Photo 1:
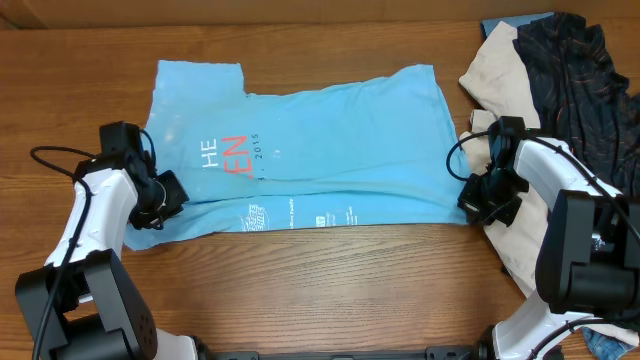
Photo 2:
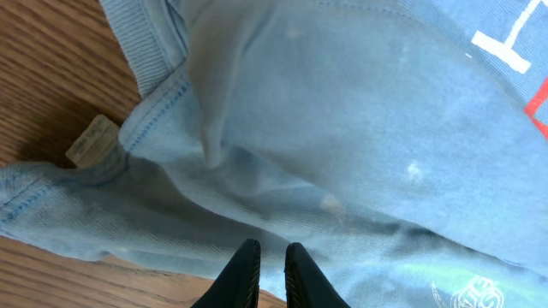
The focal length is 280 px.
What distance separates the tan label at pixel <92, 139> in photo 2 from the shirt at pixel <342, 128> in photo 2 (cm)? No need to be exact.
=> Approx. 11 cm
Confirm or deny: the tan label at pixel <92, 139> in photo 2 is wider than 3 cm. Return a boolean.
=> False
